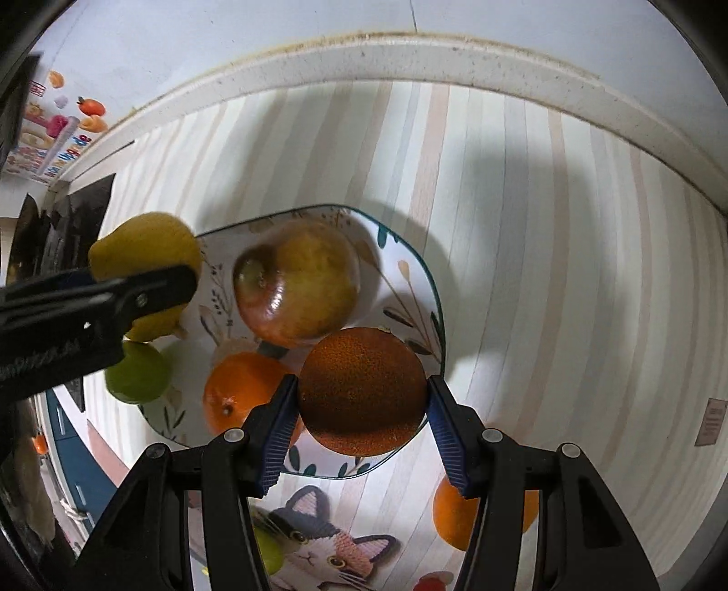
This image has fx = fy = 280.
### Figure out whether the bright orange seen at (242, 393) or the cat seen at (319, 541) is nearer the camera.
The bright orange.

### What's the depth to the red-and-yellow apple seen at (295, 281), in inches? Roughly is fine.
4 in.

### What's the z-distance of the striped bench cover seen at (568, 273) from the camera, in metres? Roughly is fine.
0.14 m.

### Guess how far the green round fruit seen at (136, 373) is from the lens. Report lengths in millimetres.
156 mm.

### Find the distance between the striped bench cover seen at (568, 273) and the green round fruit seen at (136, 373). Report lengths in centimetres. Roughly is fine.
31 cm.

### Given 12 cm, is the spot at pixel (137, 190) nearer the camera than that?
No.

